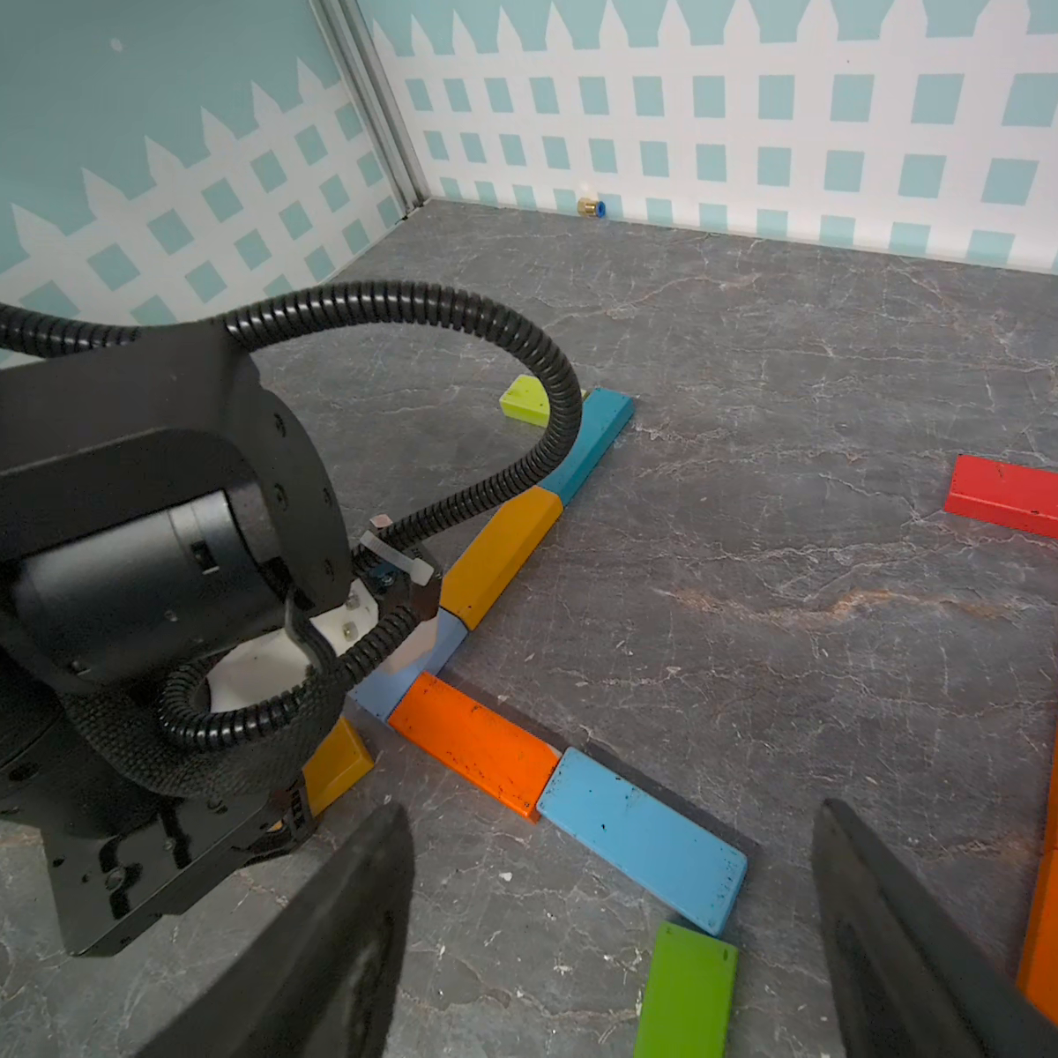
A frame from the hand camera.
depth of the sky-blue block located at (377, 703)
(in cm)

30.1 centimeters

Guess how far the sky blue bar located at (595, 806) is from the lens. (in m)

0.253 meters

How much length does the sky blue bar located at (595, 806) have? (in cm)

8.7 centimeters

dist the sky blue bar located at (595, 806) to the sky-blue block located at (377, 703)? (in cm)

12.5 centimeters

